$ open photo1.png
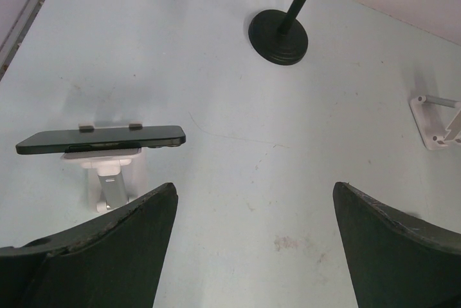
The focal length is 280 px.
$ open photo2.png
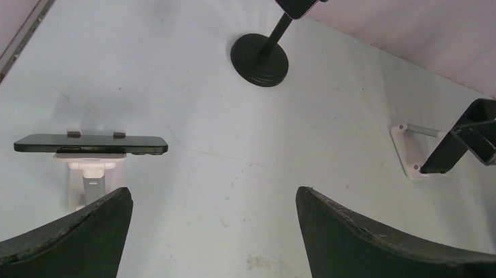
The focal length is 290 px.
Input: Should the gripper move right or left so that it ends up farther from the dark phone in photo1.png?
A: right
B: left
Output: A
